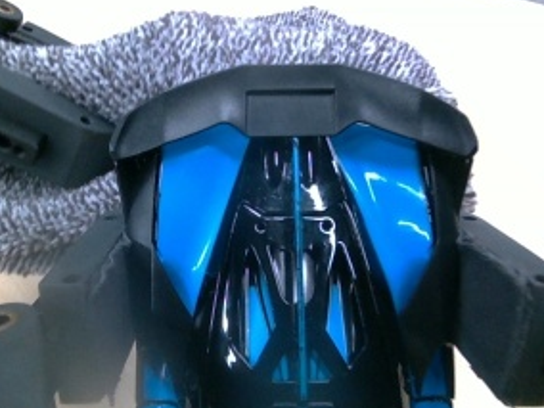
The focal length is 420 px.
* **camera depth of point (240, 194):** 3.1 inches
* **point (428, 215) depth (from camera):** 2.9 inches
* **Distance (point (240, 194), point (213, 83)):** 0.9 inches
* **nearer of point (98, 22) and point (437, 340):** point (437, 340)
